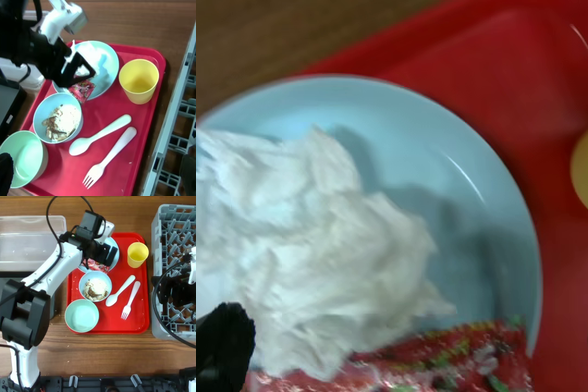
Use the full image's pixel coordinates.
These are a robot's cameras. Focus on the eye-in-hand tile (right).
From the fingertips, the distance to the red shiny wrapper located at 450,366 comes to 6.1 centimetres.
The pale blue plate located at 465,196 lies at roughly 18.2 centimetres from the camera.
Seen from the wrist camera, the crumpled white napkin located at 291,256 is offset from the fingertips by 5.6 centimetres to the left.
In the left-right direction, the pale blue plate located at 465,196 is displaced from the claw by 2.3 centimetres to the right.
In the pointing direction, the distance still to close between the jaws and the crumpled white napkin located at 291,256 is 5.6 centimetres.
